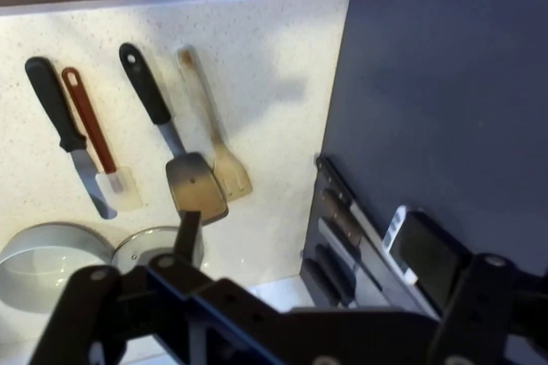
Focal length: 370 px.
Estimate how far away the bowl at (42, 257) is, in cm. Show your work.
Physical span ≈ 17.7 cm
Opposite edges: (0, 300), (84, 229)
Span in the image = √((84 - 0)² + (300 - 229)²) = 110 px
Distance from the camera = focal length · physical span / span in the image = 370 · 17.7 / 110 = 59.5 cm
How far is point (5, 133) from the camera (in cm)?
47.3
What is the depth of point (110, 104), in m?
0.48
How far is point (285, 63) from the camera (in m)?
0.51
